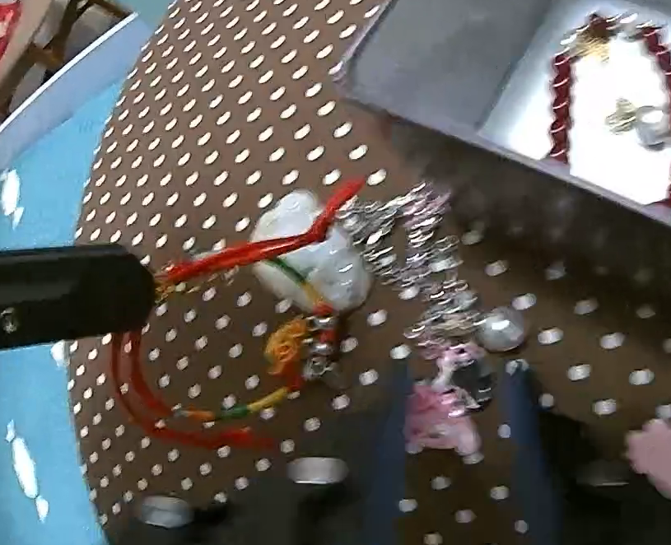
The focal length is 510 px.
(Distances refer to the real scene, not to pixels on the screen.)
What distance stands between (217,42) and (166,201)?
7.6cm

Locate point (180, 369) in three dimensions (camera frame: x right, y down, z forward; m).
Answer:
(-0.055, 0.033, 0.169)

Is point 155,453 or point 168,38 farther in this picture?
point 168,38

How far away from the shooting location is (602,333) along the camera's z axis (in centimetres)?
10.9

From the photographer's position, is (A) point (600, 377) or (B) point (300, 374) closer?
(A) point (600, 377)

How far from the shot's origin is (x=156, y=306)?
0.181 m

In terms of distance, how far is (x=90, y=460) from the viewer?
186 millimetres

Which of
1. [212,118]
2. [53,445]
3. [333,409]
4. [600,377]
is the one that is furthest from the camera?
[53,445]

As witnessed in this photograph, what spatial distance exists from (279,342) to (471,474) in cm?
6.6

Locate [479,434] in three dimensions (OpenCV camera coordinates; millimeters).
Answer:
(34, 41, 118)

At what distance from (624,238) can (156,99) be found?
0.209 m

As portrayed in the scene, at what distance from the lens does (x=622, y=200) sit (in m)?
0.057

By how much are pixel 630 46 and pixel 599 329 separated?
0.083 m

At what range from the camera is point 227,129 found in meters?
0.187

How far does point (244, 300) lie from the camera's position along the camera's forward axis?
16.3 centimetres

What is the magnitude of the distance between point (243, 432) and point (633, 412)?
0.363ft

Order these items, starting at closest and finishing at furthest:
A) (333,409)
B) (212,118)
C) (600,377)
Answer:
(600,377) → (333,409) → (212,118)

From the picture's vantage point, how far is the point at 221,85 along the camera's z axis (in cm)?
19.7

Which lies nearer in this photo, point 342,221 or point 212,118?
point 342,221

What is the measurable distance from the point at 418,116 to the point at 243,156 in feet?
0.390

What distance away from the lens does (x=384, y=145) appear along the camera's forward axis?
150 millimetres

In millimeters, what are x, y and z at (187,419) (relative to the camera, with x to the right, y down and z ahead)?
(-52, 48, 161)

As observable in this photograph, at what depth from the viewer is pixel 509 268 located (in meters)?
0.123
